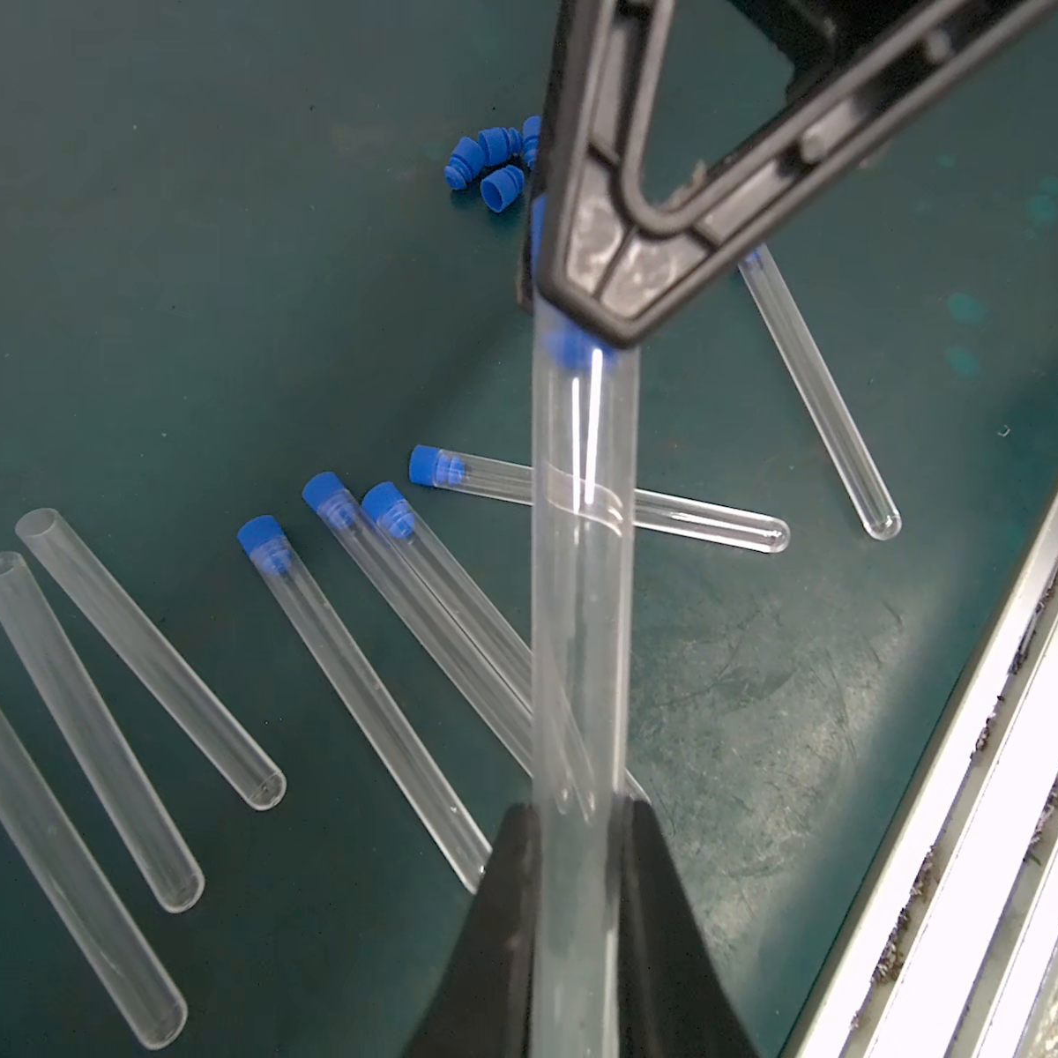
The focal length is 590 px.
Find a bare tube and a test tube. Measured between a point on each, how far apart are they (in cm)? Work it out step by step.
Bare tube: at (40, 641), depth ~ 22.7 cm
Test tube: at (75, 567), depth ~ 23.6 cm
Offset across the image ~ 2.7 cm
Depth offset = 23.6 - 22.7 = 0.9 cm
Distance = sqrt(offset across the image**2 + depth offset**2) = sqrt(2.7**2 + 0.9**2) = 2.8 cm
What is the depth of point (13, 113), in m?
0.305
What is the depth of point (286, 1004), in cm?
19.5
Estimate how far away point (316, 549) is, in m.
0.240
